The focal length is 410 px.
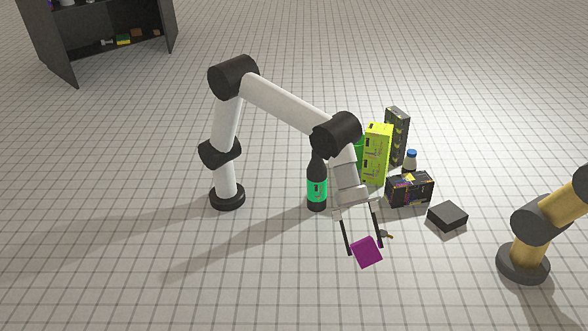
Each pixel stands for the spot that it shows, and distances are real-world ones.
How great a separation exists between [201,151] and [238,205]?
208 millimetres

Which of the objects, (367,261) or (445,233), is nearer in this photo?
(367,261)

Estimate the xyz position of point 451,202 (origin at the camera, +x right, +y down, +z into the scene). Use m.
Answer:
(0.461, 0.109, 1.210)

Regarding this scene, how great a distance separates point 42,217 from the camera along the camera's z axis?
4.149 ft

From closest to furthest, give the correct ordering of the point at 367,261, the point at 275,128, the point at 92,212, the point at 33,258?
the point at 367,261 < the point at 33,258 < the point at 92,212 < the point at 275,128

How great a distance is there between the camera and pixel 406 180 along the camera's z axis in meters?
1.23

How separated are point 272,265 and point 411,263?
364mm

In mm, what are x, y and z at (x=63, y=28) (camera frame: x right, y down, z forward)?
(-1298, -772, 2329)

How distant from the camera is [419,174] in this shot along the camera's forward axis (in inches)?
49.26

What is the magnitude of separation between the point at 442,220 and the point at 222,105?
26.69 inches

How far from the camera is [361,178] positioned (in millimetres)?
1349

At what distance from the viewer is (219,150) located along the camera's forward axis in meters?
1.14

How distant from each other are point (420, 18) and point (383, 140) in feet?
5.85

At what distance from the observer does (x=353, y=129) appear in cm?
92.9

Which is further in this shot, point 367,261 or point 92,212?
point 92,212

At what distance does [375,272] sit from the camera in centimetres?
105.9

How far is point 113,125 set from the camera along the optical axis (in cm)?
170.0

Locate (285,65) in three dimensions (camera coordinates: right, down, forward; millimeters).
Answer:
(-46, -519, 2142)

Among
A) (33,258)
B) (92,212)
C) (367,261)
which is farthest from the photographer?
(92,212)

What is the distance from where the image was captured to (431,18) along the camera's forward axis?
8.785 ft

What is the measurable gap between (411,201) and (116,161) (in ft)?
3.38

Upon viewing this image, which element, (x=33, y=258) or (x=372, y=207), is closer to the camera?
(x=372, y=207)

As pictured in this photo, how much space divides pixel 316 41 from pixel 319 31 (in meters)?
0.16
